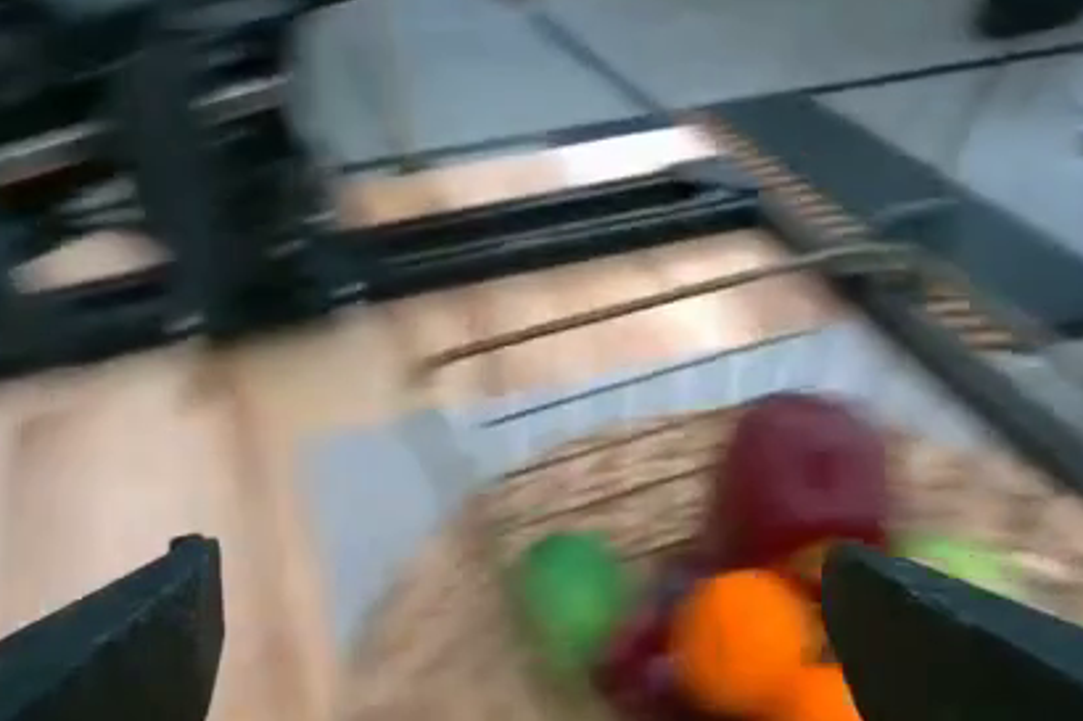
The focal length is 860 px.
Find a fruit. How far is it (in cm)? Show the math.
Pixel: (571, 577)
Edge pixels: (553, 533), (596, 655)
Size in pixels = √((596 − 553)² + (655 − 533)²) = 129 px
Actual size ≈ 5.2 cm
Depth = focal length × actual size ÷ size in pixels = 860 × 5.2 ÷ 129 = 34.7 cm
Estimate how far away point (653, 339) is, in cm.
54.0
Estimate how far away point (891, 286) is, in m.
0.54
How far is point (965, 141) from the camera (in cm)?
255.8
